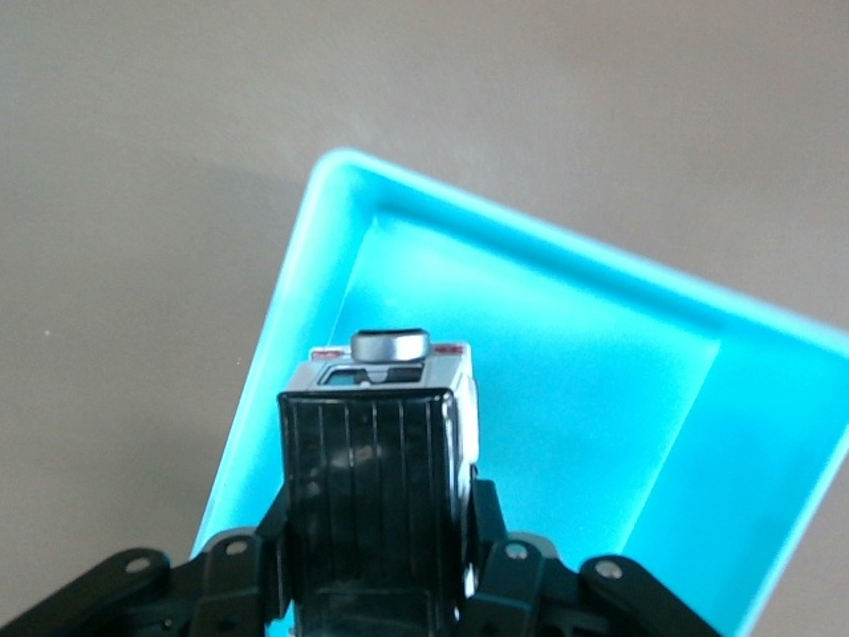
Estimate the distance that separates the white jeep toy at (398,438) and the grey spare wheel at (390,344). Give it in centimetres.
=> 3.1 cm
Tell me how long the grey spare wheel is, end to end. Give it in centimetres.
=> 2.3 cm
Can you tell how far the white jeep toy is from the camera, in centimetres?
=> 12.2 cm
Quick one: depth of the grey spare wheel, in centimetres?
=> 14.4 cm
